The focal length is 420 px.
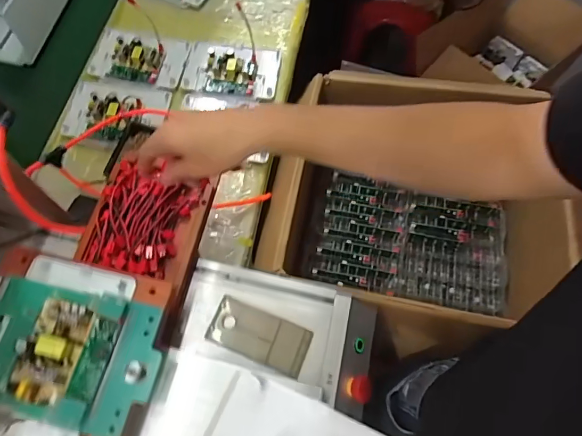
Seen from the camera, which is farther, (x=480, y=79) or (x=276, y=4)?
(x=480, y=79)

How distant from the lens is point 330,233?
0.84 m

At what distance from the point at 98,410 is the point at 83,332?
3.15 inches

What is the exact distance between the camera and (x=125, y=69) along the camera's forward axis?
826 millimetres

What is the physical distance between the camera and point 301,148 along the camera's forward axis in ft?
1.34

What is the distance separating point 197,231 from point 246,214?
0.19m

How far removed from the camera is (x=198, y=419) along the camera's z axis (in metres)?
0.45

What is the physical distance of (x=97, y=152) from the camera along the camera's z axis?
31.21 inches

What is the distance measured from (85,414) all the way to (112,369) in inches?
1.82

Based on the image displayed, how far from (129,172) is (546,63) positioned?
5.469 feet

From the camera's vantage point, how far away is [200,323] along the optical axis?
51.3 cm

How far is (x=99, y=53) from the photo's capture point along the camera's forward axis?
0.84 m

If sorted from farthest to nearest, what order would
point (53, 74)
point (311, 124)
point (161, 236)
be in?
point (53, 74)
point (161, 236)
point (311, 124)

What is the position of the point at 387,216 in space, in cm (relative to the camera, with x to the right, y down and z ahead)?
(19.8, -0.4, 88.2)

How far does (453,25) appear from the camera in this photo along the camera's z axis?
57.04 inches

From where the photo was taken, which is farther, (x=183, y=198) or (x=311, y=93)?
(x=311, y=93)

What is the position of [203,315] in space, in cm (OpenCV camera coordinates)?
(-10.9, 12.1, 51.8)

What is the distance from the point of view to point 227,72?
824 millimetres

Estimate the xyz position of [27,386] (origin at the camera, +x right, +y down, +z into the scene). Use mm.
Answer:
(-261, 167, 403)

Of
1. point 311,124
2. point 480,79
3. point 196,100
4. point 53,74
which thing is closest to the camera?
point 311,124

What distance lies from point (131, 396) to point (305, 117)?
0.33m

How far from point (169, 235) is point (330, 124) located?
247mm

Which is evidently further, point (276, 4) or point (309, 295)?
point (276, 4)
